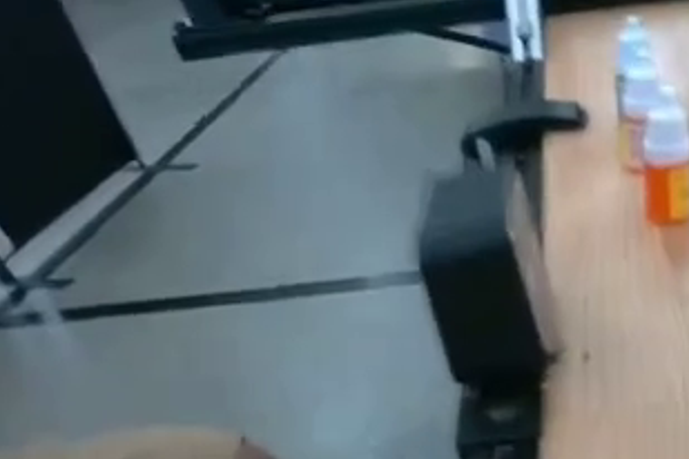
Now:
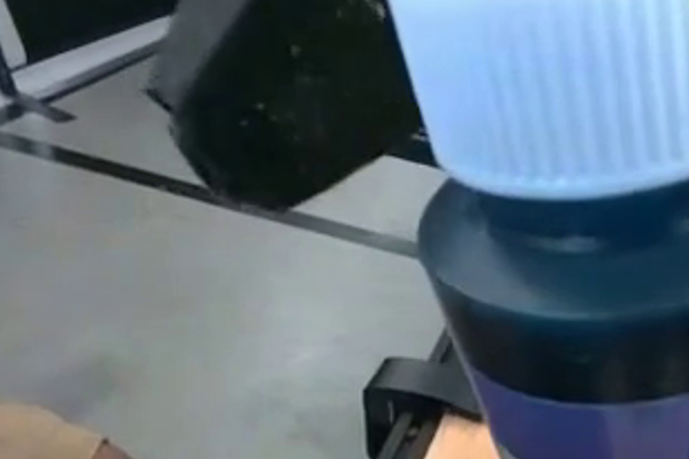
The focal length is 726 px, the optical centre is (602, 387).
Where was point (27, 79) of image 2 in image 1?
[20, 262]
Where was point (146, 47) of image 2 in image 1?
[110, 203]
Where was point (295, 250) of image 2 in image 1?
[315, 317]
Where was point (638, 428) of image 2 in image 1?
moved
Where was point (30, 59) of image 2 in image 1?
[16, 245]
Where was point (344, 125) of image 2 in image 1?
moved
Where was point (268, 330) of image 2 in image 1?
[320, 391]
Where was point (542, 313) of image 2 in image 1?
moved
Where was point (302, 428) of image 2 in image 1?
out of view
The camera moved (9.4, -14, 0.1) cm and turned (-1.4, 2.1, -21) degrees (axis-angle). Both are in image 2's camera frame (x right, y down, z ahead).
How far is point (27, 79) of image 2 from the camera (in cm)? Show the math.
In image 1: (20, 262)
Lens distortion: too large to triangulate
Depth ≈ 211.1 cm
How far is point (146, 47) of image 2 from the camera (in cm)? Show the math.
In image 1: (110, 203)
Lens distortion: small
Corrected for the turn = (110, 203) rotated by (1.4, -2.1, 21) degrees = (172, 5)
Parallax in y = 5 − 47 = -42 px
Pixels from centre = 5 − 387 = -382 px
Depth = (focal length × move down − pixels from centre × move ahead) / parallax = (726 × (-14) − (-382) × 0.1) / (-42) = (-10164 − (-38.2)) / (-42) = -10125.8 / (-42) = 241.1 cm
